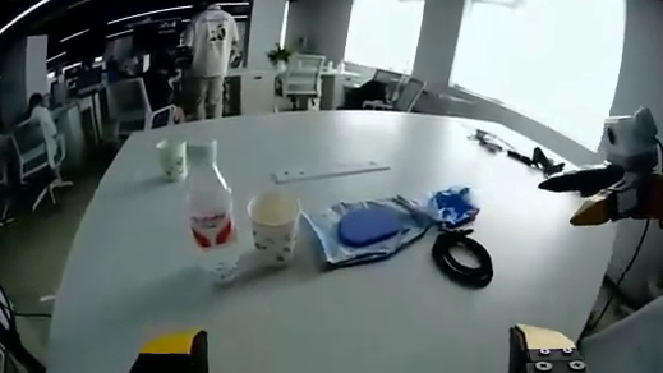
Longest visible extent of the paper cup at 274,210?
[A] 40 in
[B] 8 in
[C] 18 in
[D] 4 in
[D] 4 in

Find the depth of the paper cup at 274,210.
[A] 14 in
[B] 6 in
[C] 20 in
[D] 9 in
[A] 14 in

Could you tell me whether the paper cup at 274,210 would fit into a gap 3 in wide?
[A] Yes
[B] No
[A] Yes

